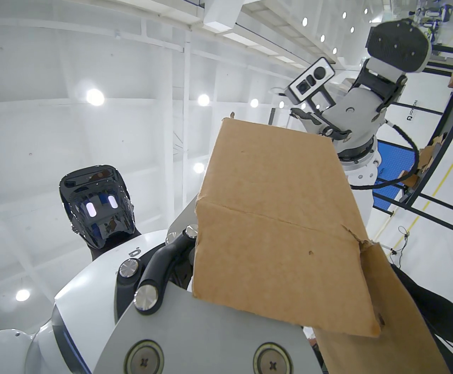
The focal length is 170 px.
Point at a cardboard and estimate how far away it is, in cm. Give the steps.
Position in the image: (282, 229)
Edges: (195, 208), (365, 241)
Apparent size = √((365 - 195)² + (241 - 208)²) = 173 px
Real size ≈ 7.1 cm
Distance from the camera = focal length · real size / apparent size = 170 · 7.1 / 173 = 7.0 cm
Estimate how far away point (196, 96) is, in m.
3.885
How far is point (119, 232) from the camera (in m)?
0.458
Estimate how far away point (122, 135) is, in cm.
344.3
